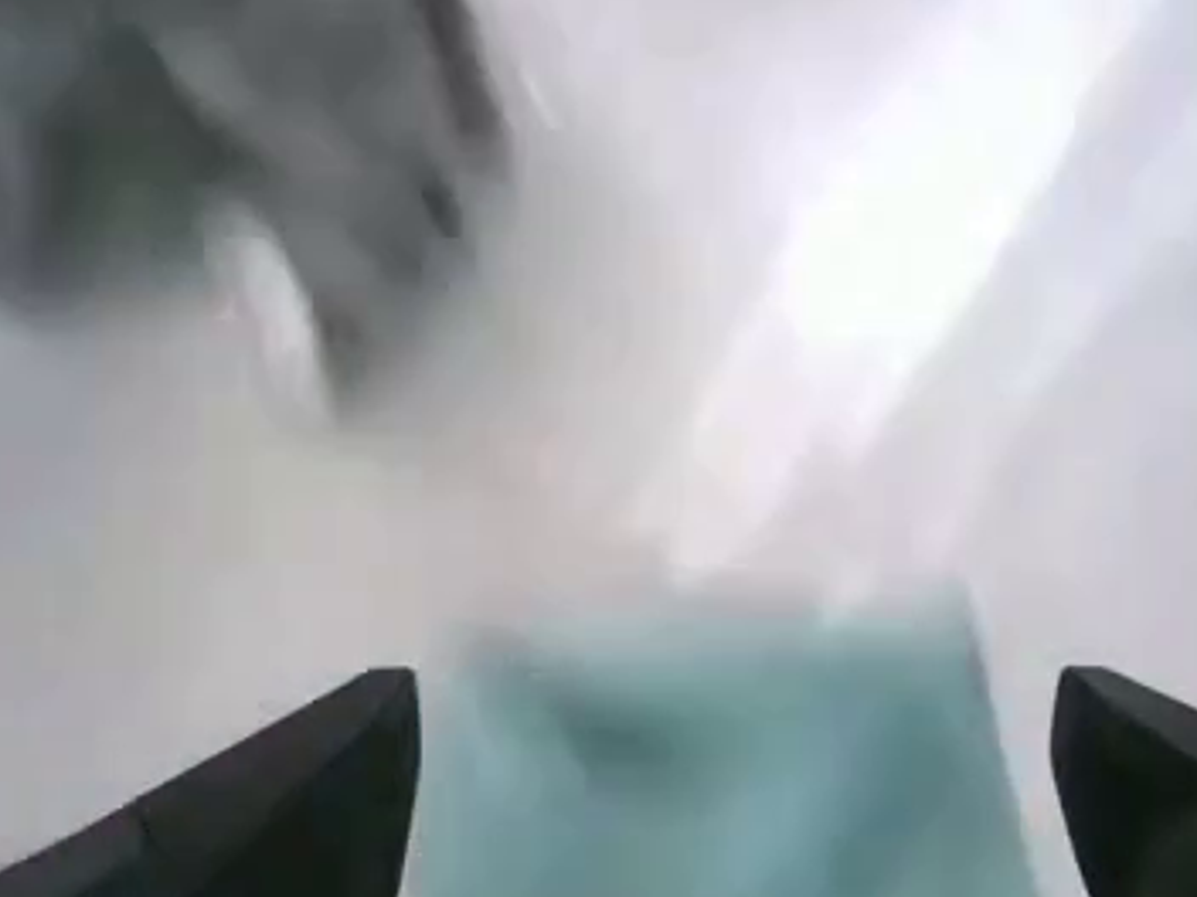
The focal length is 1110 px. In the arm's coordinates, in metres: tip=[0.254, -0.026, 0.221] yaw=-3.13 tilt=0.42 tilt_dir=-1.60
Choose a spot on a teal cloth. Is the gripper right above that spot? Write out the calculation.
Teal cloth: at (726, 868)
Going straight down, the gripper lands at: (670, 649)
Gap right in the image ≈ 0.014 m
Gap up in the image ≈ -0.060 m
Image right, in the arm's axes = (cos(yaw), sin(yaw)) = (cos(-3.13), sin(-3.13)) = (-1.000, -0.012)
Image up, in the arm's axes = (-sin(yaw), cos(yaw)) = (0.012, -1.000)
Move = gap right × image right + gap up × image up = 0.014 × (-1.000, -0.012) + (-0.060) × (0.012, -1.000) = (-0.015, 0.060) m
New position = tip + move = (0.254, -0.026) + (-0.015, 0.060) = (0.239, 0.034) m
Length of the move = √((-0.015)² + 0.060²) = 0.062 m
Lined up (within 0.02 m)? 0.062 ≥ 0.02, so no
